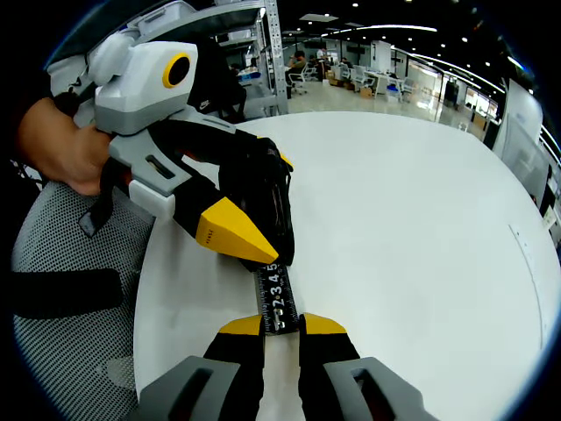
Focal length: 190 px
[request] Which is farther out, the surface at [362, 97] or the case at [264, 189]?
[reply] It would be the surface at [362, 97].
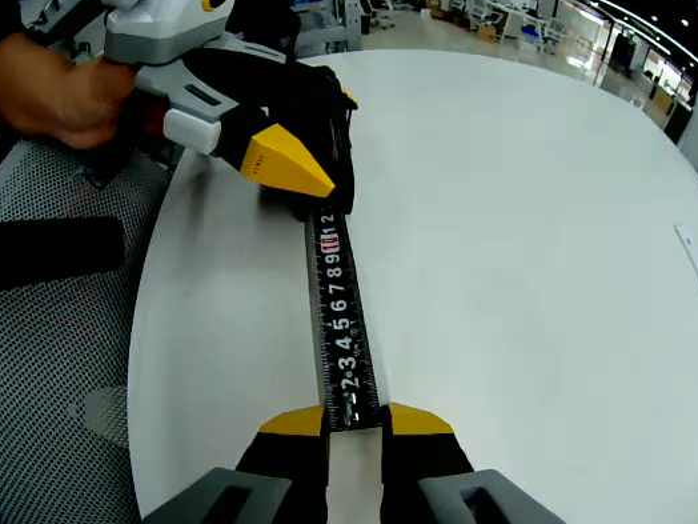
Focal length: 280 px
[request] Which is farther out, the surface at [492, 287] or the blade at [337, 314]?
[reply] It would be the surface at [492, 287].
